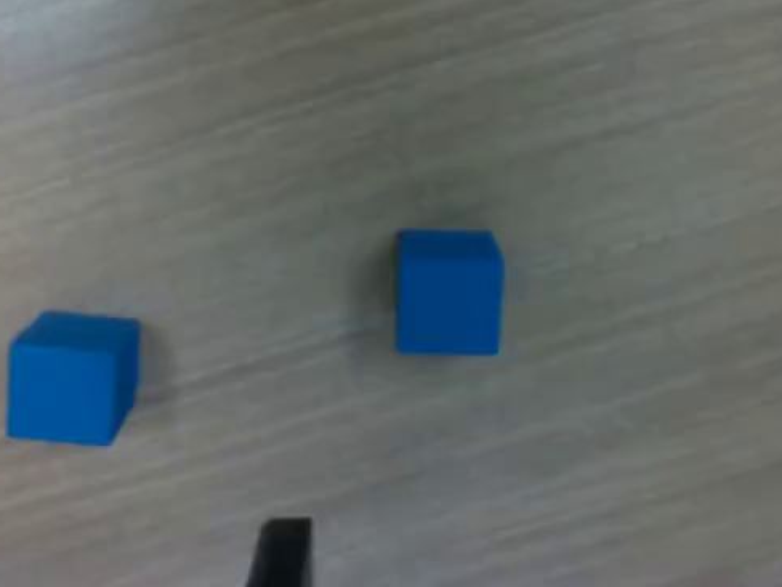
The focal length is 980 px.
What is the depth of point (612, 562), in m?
0.285
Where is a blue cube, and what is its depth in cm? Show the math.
Location: (74, 363)
Edge pixels: (66, 442), (79, 314)
Span in the image = √((79 − 66)² + (442 − 314)²) = 129 px
True span ≈ 3.3 cm
Depth = focal length × true span / span in the image = 980 × 3.3 / 129 = 25.1 cm
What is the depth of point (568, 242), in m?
0.262
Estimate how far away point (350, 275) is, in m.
0.263
